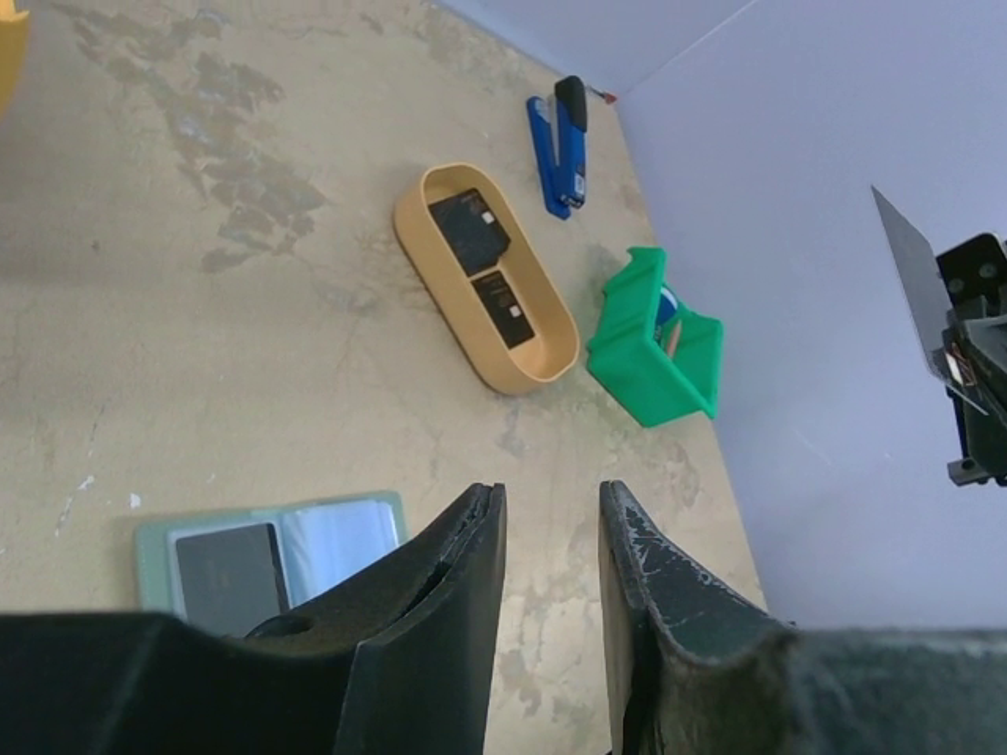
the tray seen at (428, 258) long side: 19cm
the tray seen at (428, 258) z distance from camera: 51cm
